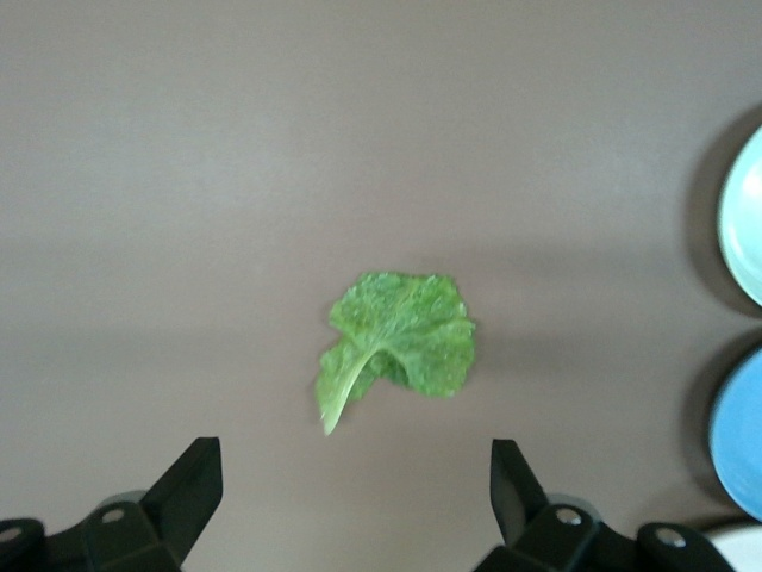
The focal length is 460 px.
Q1. How much farther forward along the approach axis is the plate at 739,217 than the fingertips in cm? A rough figure will do. Return JSON.
A1. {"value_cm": 24}

Q2. Sideways, where's the plate at 739,217 compared to the fingertips in cm? A rough figure will do. Return JSON. Count right as positive.
A2. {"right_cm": 32}

Q3. move needed by the fingertips to reach the leaf at 406,327, gripper frame
[cm] A rough figure will do. Return JSON. Use signs: + is right and up and forward.
A3. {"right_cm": 3, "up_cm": 1, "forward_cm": 25}

